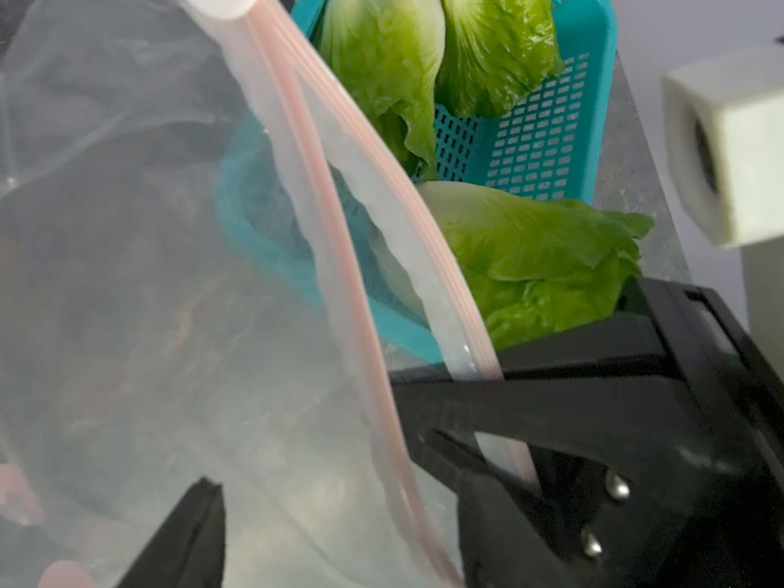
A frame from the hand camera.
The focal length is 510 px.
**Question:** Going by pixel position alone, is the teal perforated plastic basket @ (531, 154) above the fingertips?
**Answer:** Yes.

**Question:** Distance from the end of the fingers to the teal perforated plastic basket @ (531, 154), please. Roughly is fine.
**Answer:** 405 millimeters.

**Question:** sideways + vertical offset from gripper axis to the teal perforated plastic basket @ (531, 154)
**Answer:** Right 173 millimeters, down 64 millimeters.

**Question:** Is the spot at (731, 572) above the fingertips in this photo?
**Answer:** No.

